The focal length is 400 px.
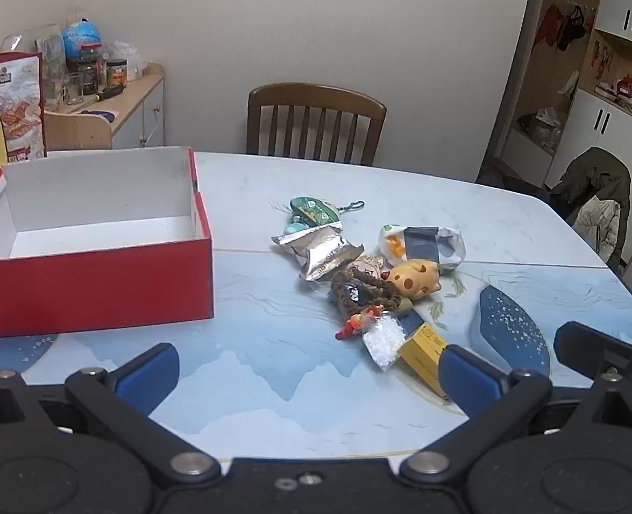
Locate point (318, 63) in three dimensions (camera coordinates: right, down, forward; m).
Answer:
(0.008, -0.645, 1.233)

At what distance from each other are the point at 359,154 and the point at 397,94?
0.27 metres

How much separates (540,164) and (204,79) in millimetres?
2469

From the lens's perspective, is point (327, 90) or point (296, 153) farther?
point (296, 153)

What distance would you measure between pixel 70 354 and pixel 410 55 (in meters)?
1.34

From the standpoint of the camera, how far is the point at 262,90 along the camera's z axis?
114.3cm

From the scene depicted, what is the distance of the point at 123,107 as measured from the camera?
2.766 ft

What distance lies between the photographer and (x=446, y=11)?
115.1 centimetres

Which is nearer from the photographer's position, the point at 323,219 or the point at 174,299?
the point at 174,299

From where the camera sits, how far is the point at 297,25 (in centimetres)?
114.1

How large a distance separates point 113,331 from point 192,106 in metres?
1.08

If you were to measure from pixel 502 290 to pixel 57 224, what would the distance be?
0.64 metres

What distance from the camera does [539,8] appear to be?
7.716 ft

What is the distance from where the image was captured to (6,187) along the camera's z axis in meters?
0.41

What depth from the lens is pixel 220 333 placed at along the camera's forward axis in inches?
15.67

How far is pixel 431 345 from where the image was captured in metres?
0.37

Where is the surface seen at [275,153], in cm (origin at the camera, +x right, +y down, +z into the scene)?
(-13.8, -34.8, 132.0)

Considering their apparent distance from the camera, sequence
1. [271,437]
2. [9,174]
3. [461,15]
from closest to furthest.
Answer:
[271,437] < [9,174] < [461,15]

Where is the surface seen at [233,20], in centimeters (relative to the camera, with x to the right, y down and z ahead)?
(-26.0, -75.2, 109.8)

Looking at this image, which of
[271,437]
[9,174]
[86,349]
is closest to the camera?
[271,437]

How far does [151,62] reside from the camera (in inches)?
44.50

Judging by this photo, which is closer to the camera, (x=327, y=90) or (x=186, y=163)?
(x=186, y=163)

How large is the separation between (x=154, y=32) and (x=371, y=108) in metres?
0.75
